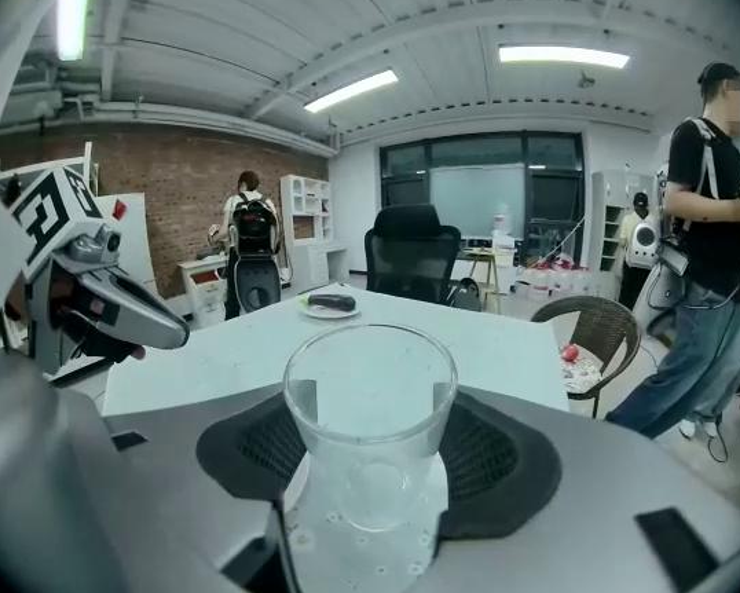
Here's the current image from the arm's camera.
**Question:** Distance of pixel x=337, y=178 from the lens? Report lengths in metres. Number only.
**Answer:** 3.91

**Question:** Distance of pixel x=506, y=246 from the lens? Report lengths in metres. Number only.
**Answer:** 2.47

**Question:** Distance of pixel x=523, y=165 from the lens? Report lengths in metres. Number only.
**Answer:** 2.43

